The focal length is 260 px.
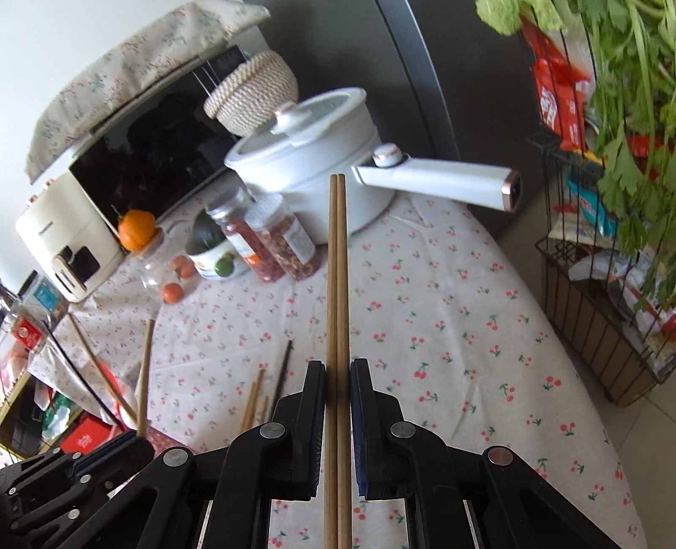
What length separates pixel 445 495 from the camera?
47 millimetres

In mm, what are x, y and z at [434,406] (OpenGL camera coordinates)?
(84, -109, -251)

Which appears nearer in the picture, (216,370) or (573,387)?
(573,387)

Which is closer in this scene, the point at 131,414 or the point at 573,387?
the point at 573,387

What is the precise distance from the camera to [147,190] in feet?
1.812

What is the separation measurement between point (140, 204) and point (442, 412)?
66.8cm

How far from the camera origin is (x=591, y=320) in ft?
1.123

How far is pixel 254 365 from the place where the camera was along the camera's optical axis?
0.373 metres

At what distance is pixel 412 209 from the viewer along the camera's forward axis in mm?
452

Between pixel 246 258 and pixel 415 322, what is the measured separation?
0.849ft

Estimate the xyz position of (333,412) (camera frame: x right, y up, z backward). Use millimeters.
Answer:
(-2, -45, -101)

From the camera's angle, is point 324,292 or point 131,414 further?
point 324,292

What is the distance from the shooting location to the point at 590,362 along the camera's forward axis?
391 mm

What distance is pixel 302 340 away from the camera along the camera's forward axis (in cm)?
37.1

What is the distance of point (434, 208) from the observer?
432 mm

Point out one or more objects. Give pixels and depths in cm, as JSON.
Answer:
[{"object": "long handle", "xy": [440, 184], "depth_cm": 30.7}]

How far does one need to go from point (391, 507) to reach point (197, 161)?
69.0 cm

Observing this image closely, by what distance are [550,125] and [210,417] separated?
542 millimetres
